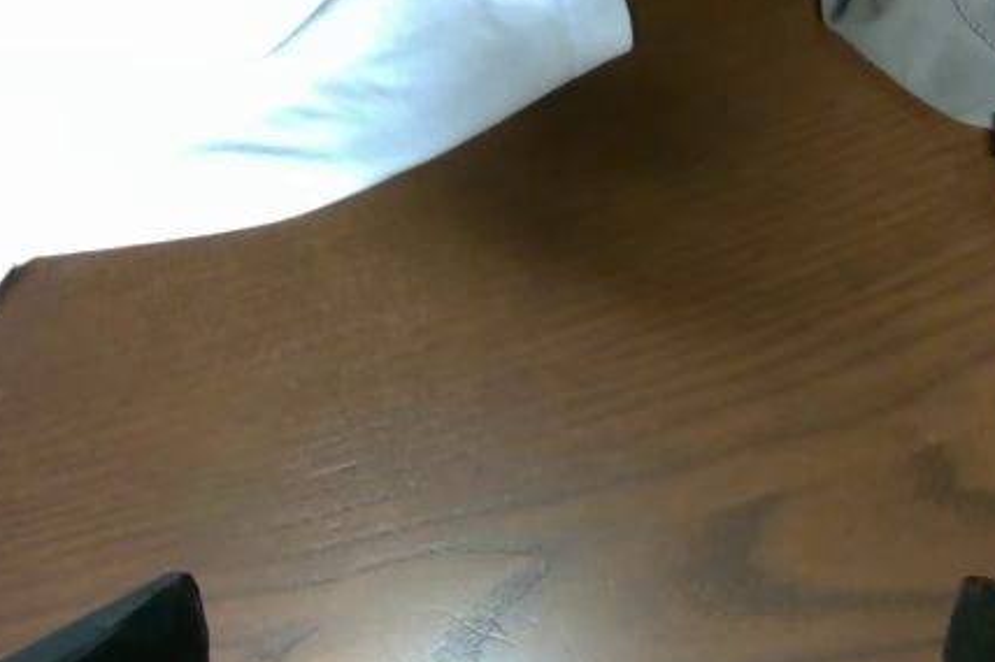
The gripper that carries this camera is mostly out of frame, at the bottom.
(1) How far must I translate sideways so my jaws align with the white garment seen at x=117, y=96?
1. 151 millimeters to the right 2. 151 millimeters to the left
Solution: 2
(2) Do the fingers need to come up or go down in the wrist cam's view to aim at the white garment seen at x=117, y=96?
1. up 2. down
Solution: 1
